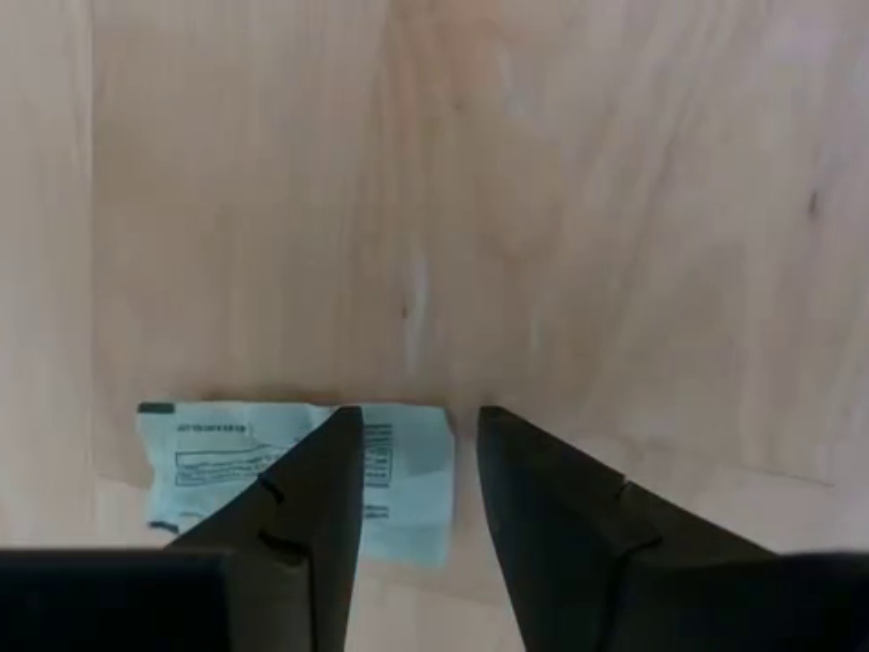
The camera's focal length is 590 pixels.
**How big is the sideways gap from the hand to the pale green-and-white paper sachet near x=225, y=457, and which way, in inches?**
left 1.5in

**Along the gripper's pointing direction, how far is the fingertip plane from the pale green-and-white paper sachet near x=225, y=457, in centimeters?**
about 0.9cm

